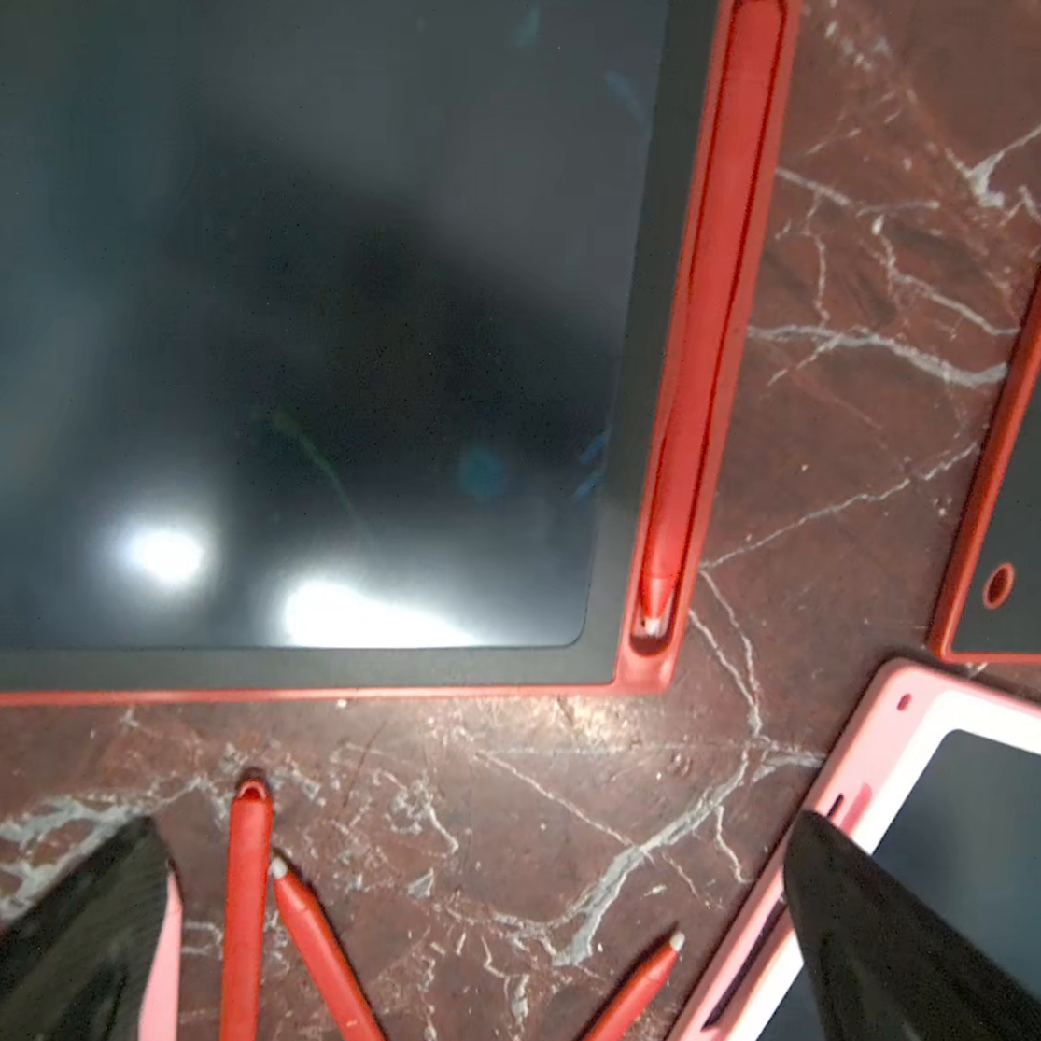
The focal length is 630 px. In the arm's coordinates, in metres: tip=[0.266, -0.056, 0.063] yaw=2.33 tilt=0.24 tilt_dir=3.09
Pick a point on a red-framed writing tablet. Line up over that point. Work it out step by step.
Red-framed writing tablet: at (123, 294)
Where the gripper would land: (437, 664)
Offset right in the image ≈ -0.054 m
Offset up in the image ≈ 0.074 m
Image right, in the arm's axes = (cos(yaw), sin(yaw)) = (cos(2.33), sin(2.33)) = (-0.688, 0.725)
Image up, in the arm's axes = (-sin(yaw), cos(yaw)) = (-0.725, -0.688)
Move = offset right × image right + offset up × image up = -0.054 × (-0.688, 0.725) + 0.074 × (-0.725, -0.688) = (-0.016, -0.090) m
Goal = tip + move = (0.266, -0.056) + (-0.016, -0.090) = (0.250, -0.146) m
Length of the move = √((-0.016)² + (-0.090)²) = 0.091 m
Already lined up (within 0.02 m)? 0.091 ≥ 0.02, so no
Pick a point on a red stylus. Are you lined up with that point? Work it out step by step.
Red stylus: at (706, 316)
Where the gripper would land: (437, 664)
Offset right in the image ≈ 0.054 m
Offset up in the image ≈ 0.070 m
Image right, in the arm's axes = (cos(yaw), sin(yaw)) = (cos(2.33), sin(2.33)) = (-0.688, 0.725)
Image up, in the arm's axes = (-sin(yaw), cos(yaw)) = (-0.725, -0.688)
Move = offset right × image right + offset up × image up = 0.054 × (-0.688, 0.725) + 0.070 × (-0.725, -0.688) = (-0.088, -0.009) m
Goal = tip + move = (0.266, -0.056) + (-0.088, -0.009) = (0.178, -0.065) m
Length of the move = √((-0.088)² + (-0.009)²) = 0.088 m
Lined up (within 0.02 m)? 0.088 ≥ 0.02, so no
